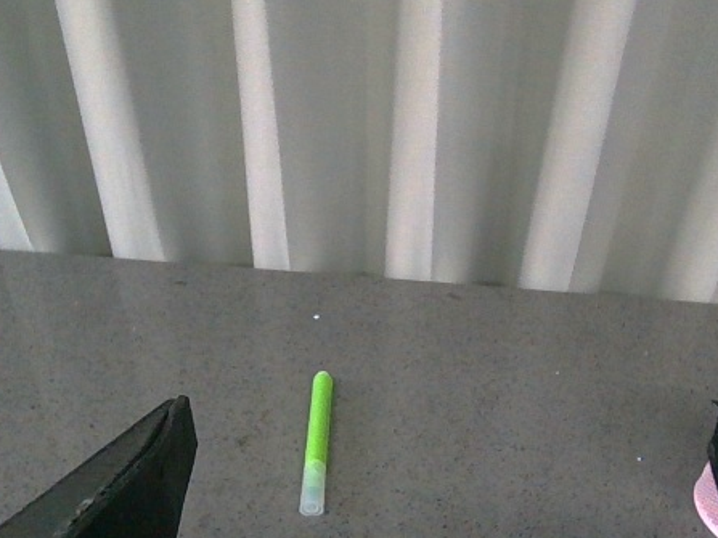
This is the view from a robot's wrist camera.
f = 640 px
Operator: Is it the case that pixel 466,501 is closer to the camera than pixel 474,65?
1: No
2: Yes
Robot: 2
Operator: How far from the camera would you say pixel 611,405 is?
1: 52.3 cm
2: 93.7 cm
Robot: 1
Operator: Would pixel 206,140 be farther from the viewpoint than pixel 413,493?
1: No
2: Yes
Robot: 2
